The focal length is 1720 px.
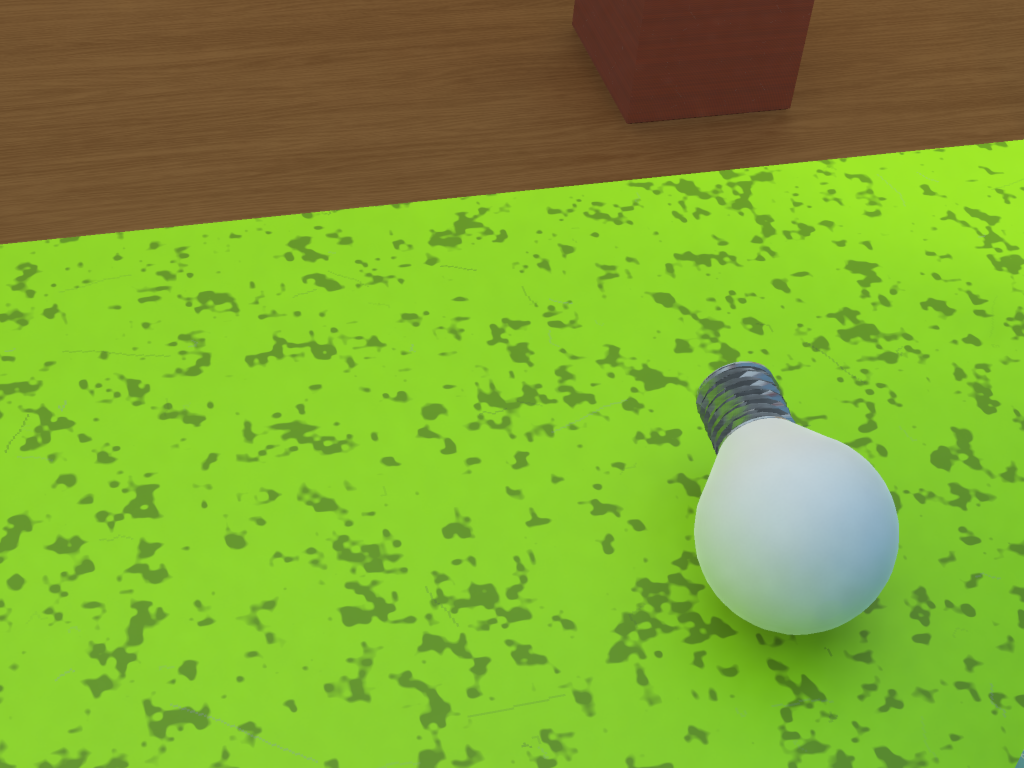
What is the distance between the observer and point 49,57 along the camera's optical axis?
7.117 ft

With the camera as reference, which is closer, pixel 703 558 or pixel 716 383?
pixel 703 558

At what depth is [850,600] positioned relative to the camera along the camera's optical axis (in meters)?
0.47

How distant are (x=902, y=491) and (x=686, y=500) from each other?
0.07m

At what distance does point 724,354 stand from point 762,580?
0.14 meters

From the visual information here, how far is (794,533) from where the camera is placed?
1.504ft

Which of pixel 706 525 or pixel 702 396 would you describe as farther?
pixel 702 396

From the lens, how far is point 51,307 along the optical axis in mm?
574

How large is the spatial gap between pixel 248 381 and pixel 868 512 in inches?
8.11

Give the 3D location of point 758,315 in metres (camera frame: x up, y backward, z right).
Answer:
(0.024, -0.600, 0.086)

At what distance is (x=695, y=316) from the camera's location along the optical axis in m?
0.60

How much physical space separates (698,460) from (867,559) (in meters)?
0.09

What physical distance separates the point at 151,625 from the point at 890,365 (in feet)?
0.86

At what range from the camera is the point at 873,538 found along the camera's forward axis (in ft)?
1.52

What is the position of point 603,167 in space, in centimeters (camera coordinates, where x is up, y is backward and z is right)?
(26.3, -209.0, 11.1)

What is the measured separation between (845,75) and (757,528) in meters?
1.92

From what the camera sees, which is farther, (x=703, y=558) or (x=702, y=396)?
(x=702, y=396)

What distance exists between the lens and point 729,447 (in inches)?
19.40

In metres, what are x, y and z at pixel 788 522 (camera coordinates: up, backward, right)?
(-0.037, -0.459, 0.074)

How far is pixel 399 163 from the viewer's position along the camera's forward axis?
2.06m

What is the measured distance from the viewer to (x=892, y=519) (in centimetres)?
47.2
